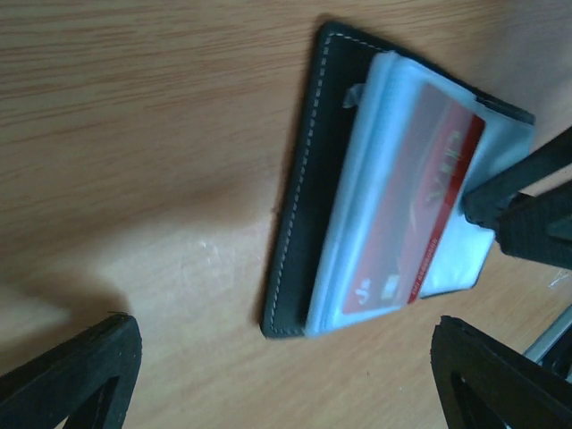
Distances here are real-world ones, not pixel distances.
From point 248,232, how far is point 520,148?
0.155m

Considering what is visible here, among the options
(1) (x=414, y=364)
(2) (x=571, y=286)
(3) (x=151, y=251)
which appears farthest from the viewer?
(2) (x=571, y=286)

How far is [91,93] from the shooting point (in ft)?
0.253

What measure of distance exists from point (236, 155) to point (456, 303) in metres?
0.186

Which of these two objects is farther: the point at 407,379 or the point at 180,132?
the point at 407,379

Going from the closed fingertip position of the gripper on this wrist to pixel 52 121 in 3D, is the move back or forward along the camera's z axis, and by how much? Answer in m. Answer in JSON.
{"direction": "back", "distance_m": 0.021}

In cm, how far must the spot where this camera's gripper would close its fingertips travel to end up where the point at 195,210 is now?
4.3

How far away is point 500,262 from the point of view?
9.39 inches

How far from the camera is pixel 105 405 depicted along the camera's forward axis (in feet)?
0.262

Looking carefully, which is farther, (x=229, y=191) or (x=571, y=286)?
(x=571, y=286)

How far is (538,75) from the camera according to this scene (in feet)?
0.607

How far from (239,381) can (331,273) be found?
0.056 metres

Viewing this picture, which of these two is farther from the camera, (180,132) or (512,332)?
(512,332)

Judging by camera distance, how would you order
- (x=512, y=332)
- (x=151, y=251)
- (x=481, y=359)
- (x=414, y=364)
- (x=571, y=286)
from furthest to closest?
(x=571, y=286) → (x=512, y=332) → (x=414, y=364) → (x=151, y=251) → (x=481, y=359)

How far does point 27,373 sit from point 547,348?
1.590 feet

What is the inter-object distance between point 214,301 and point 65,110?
2.71 inches

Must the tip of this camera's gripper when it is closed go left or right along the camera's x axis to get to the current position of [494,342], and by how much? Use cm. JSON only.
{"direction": "right", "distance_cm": 4.4}

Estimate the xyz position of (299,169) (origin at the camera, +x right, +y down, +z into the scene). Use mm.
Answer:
(5, -14, 112)

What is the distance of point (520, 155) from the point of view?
181mm

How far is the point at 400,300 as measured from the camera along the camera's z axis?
154mm

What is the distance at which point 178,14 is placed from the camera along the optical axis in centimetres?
8.2

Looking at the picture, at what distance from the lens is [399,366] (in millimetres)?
204

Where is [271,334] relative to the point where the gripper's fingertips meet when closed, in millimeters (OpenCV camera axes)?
(-5, 11, 32)

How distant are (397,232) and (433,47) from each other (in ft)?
0.237

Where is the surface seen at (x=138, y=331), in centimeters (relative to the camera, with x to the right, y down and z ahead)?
(-4.0, 3.3, 9.5)

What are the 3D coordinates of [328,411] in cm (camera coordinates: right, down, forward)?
(2.3, 10.1, 17.6)

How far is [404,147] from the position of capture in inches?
4.59
